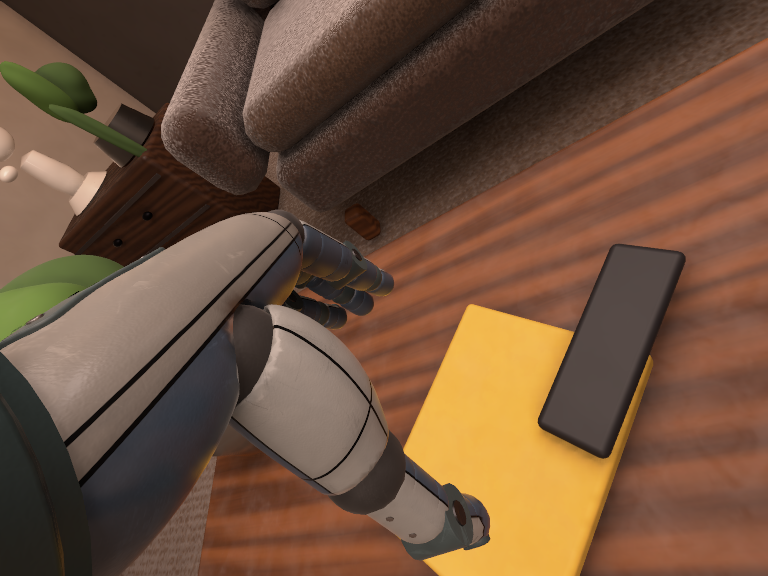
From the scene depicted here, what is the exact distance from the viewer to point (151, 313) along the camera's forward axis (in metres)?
0.066

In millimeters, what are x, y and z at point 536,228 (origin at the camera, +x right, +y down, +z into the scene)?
(216, -84, 554)

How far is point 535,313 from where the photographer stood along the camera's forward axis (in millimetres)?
501

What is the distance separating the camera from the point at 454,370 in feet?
1.650

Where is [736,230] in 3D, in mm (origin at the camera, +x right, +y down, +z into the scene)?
(367, -60, 407)

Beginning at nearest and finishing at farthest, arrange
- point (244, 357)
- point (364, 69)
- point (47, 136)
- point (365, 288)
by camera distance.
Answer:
1. point (244, 357)
2. point (365, 288)
3. point (364, 69)
4. point (47, 136)

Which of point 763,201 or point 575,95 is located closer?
point 763,201

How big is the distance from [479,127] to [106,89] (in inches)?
132.17

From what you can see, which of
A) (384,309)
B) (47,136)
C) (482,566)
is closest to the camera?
(482,566)

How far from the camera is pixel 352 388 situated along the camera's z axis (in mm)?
88

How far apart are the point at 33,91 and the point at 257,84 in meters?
0.999

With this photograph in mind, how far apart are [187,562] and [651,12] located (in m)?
2.523

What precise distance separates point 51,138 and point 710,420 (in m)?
3.728

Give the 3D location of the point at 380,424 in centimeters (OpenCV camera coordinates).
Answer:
(-0.1, 3.3, 9.6)

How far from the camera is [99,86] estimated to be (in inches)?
126.49

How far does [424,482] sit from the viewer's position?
108 mm

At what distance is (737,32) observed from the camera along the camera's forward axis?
1056mm

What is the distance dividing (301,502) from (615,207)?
612 millimetres

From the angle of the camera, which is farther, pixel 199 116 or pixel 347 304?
pixel 199 116

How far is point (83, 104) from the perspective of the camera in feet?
5.407

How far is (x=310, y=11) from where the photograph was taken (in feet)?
3.884

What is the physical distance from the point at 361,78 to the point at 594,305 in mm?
921

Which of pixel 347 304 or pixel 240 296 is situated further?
pixel 347 304
